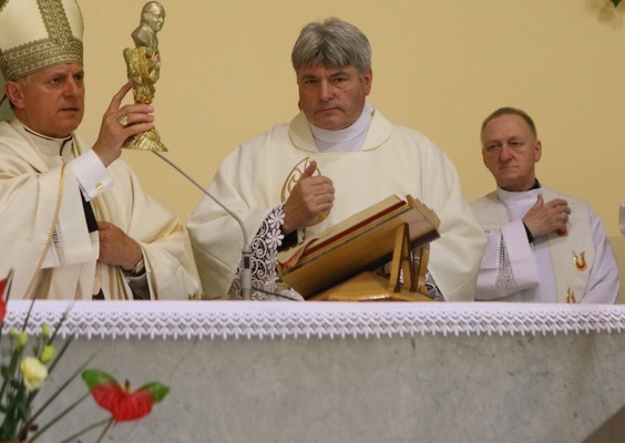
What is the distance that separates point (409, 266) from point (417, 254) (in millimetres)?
190

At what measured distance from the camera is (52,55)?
4486 mm

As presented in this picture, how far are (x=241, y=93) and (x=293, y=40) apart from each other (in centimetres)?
38

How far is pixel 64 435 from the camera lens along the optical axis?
301 centimetres

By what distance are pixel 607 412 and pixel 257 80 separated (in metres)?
3.50

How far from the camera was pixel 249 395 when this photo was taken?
3.11 m

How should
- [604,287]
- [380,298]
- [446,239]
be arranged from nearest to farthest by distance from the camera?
[380,298], [446,239], [604,287]

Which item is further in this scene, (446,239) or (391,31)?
(391,31)

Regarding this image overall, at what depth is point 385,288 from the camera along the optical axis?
3.72 m

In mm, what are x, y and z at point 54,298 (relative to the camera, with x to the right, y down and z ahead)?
(-838, 250, 4236)

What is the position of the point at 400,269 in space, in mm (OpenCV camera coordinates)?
(258, 141, 3808)

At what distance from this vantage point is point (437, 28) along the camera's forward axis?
262 inches

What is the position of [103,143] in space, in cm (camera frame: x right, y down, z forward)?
(-66, -25, 412)

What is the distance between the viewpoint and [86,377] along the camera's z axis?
1.87 metres

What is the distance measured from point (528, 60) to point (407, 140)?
190 cm

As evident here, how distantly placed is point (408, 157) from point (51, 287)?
1.52 meters

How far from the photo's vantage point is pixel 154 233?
4.66m

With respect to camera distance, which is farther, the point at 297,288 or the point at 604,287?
the point at 604,287

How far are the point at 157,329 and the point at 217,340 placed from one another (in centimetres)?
15

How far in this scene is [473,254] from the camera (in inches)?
188

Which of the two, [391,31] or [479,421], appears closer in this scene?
[479,421]

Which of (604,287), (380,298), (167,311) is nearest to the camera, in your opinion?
(167,311)

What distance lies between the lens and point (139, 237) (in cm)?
463
